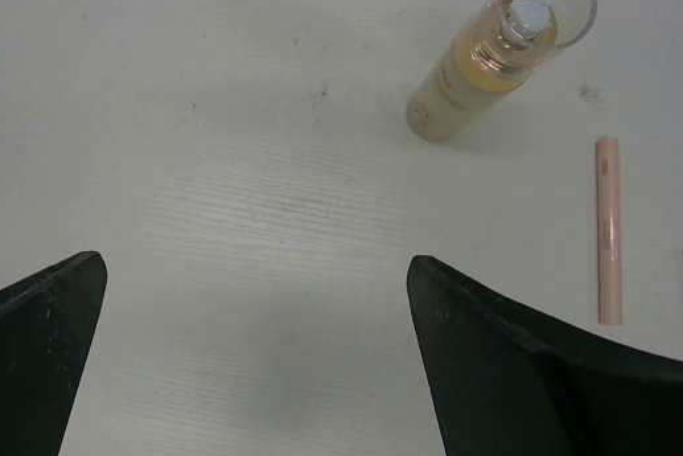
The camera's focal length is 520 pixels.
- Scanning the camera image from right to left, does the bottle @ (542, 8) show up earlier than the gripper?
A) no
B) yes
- B
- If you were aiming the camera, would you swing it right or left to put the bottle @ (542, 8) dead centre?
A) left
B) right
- B
